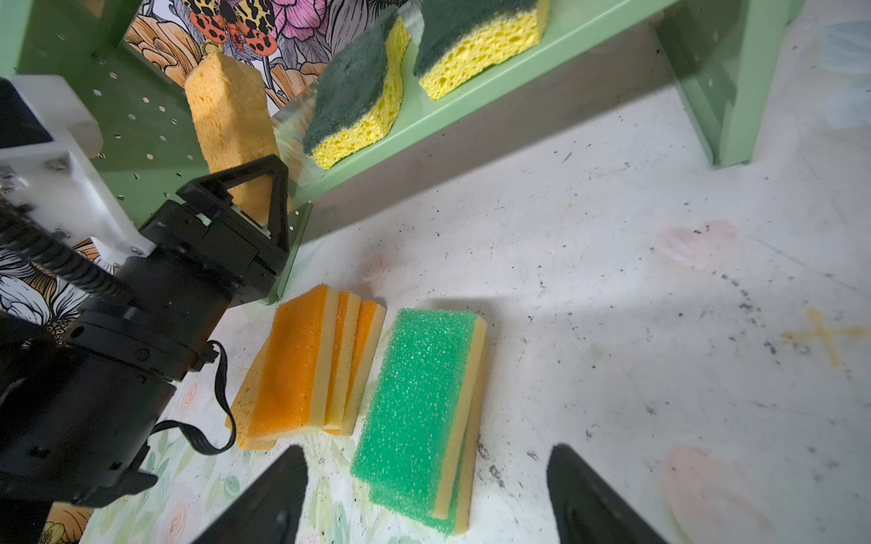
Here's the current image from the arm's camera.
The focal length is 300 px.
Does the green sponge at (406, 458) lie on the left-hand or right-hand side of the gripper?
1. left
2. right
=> 1.
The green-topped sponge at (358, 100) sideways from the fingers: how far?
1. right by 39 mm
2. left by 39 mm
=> 2.
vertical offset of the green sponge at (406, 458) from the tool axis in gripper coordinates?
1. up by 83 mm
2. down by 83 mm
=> 2.
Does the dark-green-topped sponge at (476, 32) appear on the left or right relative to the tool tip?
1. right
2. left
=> 1.
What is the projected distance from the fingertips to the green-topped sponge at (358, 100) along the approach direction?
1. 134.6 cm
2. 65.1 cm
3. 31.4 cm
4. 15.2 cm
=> 4.
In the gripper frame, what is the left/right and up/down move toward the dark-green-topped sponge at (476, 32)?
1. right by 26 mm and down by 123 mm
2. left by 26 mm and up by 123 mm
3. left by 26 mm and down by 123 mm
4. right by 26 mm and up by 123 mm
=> 4.
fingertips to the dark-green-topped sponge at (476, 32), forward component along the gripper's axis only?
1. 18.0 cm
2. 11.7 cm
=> 2.
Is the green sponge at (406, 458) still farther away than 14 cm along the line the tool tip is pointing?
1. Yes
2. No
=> 2.
